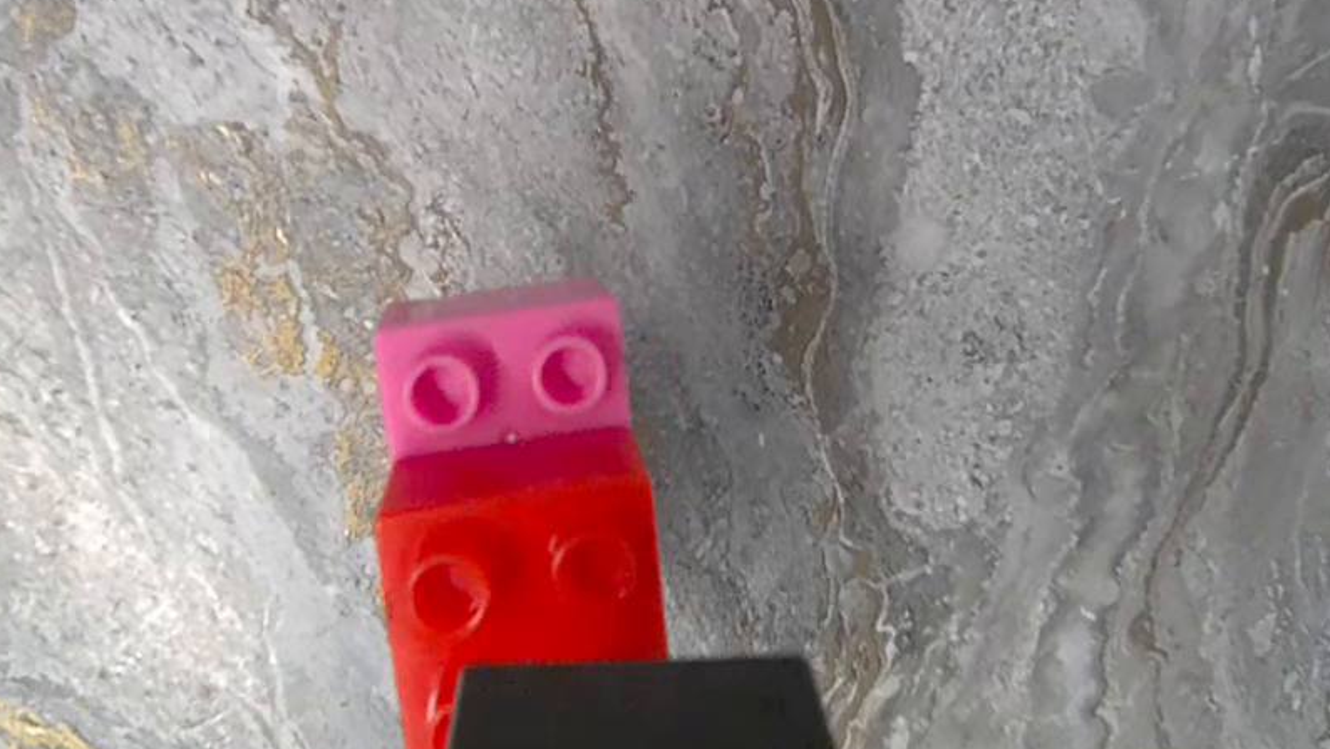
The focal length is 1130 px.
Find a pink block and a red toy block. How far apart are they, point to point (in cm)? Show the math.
Pink block: at (510, 361), depth: about 14.3 cm
Red toy block: at (521, 528), depth: about 13.3 cm
Offset across the image: about 1.8 cm
Depth offset = 14.3 - 13.3 = 1.0 cm
Total distance = sqrt(offset across the image^2 + depth offset^2) = sqrt(1.8^2 + 1.0^2) = 2.1 cm
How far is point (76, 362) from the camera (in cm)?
22.7
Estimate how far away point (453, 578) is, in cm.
13.1
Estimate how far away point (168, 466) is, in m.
0.234
